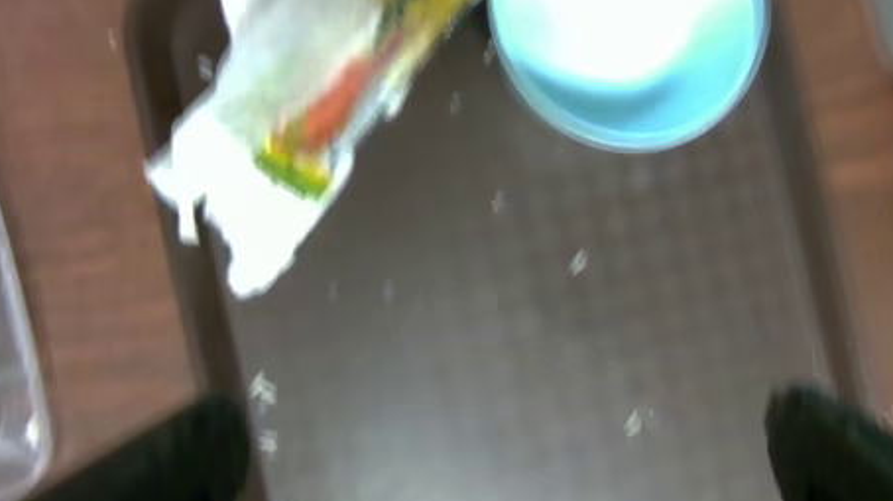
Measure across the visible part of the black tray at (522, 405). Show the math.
Physical span ≈ 31.7 cm
Edges: (174, 277), (834, 277)
Span in the image = 834 - 174 = 660 px
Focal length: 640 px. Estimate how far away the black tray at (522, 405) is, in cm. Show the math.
Depth = focal length * physical span / span in the image = 640 * 31.7 / 660 = 30.7 cm
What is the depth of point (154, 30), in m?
0.271
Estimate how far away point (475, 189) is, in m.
0.295
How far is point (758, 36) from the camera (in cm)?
27.2
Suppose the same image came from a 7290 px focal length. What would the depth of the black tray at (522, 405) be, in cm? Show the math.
Depth = focal length * physical span / span in the image = 7290 * 31.7 / 660 = 350.1 cm
